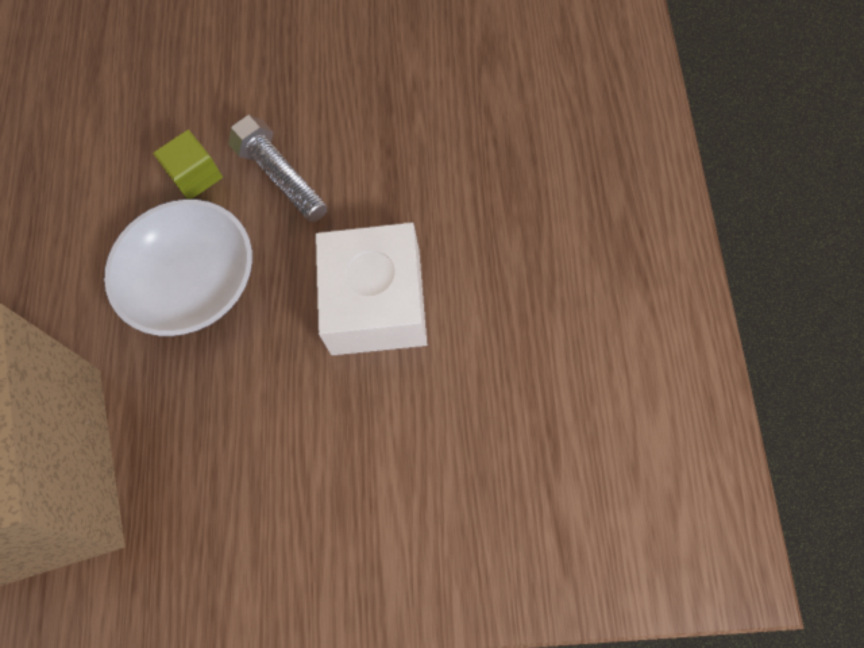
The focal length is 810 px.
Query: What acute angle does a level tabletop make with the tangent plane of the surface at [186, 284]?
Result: ~0°
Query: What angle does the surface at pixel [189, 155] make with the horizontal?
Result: ~0°
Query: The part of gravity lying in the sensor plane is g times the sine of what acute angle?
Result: ~22°
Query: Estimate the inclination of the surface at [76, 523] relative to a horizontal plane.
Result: ~90°
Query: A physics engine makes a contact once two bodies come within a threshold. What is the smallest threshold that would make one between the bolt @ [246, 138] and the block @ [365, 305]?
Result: ~2.6 centimetres
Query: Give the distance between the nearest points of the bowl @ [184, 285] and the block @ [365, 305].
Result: ~4.4 centimetres
